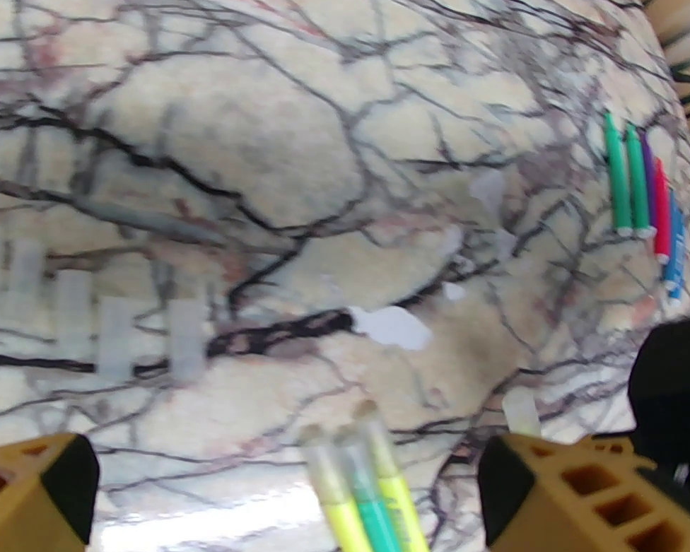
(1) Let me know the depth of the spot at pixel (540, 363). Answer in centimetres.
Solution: 30.4
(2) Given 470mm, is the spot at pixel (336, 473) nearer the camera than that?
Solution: yes
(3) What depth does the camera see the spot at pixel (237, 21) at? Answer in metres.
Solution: 0.224
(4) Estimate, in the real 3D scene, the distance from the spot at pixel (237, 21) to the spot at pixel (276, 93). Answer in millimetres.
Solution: 49
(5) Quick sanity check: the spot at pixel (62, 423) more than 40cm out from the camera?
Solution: no
